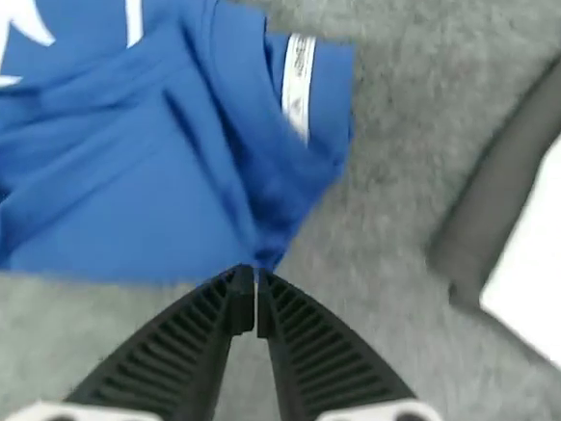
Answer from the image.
[request] How much distance separates the camera from the surface at (71, 132)? Use millimeters. Roughly is fine. Just the number.
[reply] 175
[request] Which has the larger distance to the camera, the surface at (114, 404) or the surface at (37, 234)?
[reply] surface at (37, 234)
[request] camera to the surface at (109, 160) distance pls
Use millimeters. Roughly is fine. Just the number.
[reply] 173
[request] Which is the far one, the surface at (155, 53) or the surface at (419, 68)?
[reply] surface at (419, 68)
[request] what is distance of the surface at (286, 28) to the camera
Use millimeters. Roughly is fine. Just the number.
[reply] 204
